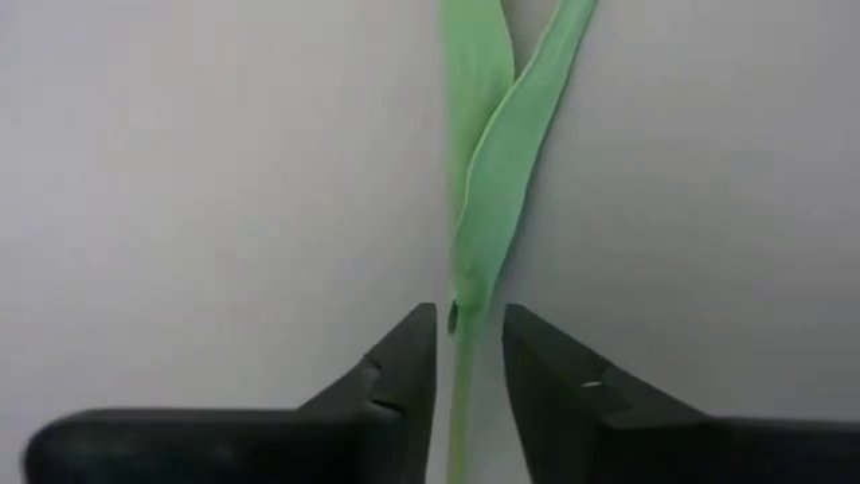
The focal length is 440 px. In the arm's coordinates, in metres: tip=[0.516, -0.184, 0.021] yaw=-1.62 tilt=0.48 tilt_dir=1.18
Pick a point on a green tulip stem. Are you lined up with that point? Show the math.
Green tulip stem: at (473, 214)
Spot straight below the gripper: (485, 307)
Offset right in the picture ≈ -0.003 m
Offset up in the picture ≈ 0.025 m
Picture right, in the arm's axes = (cos(yaw), sin(yaw)) = (cos(-1.62), sin(-1.62)) = (-0.049, -0.999)
Picture up, in the arm's axes = (-sin(yaw), cos(yaw)) = (0.999, -0.049)
Move = offset right · picture right + offset up · picture up = -0.003 · (-0.049, -0.999) + 0.025 · (0.999, -0.049) = (0.025, 0.002) m
New position = tip + move = (0.516, -0.184) + (0.025, 0.002) = (0.541, -0.182) m
Distance to move = √(0.025² + 0.002²) = 0.025 m
Lined up (within 0.02 m)? 0.025 ≥ 0.02, so no
